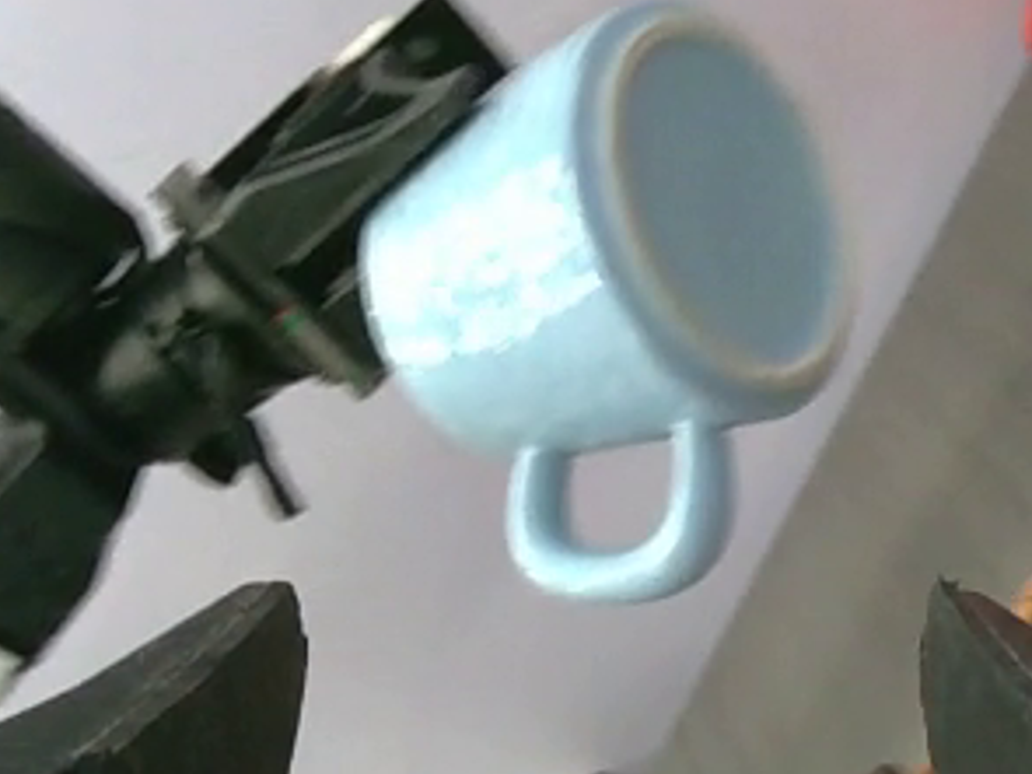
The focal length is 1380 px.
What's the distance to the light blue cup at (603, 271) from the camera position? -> About 29.0 centimeters
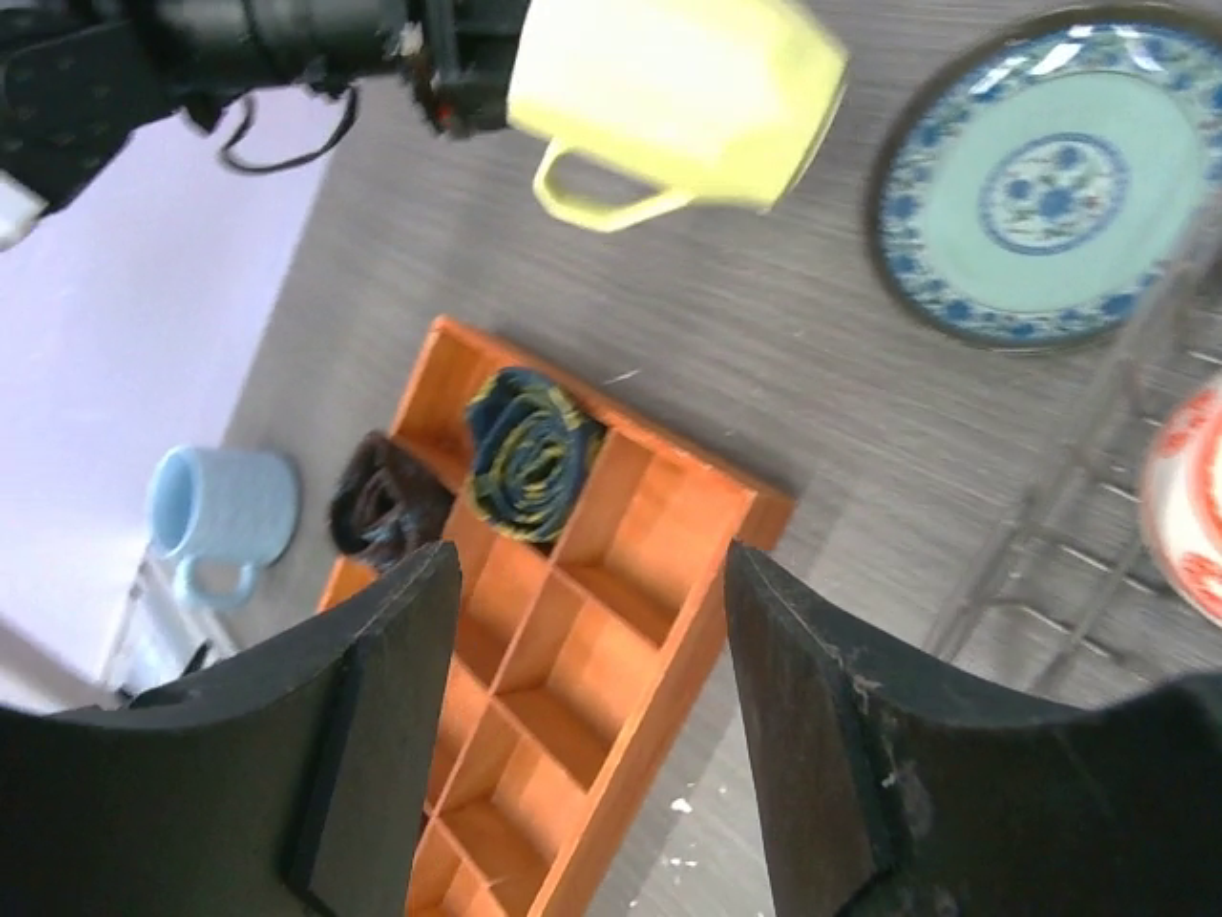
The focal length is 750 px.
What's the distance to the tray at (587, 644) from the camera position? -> About 43.2 centimeters
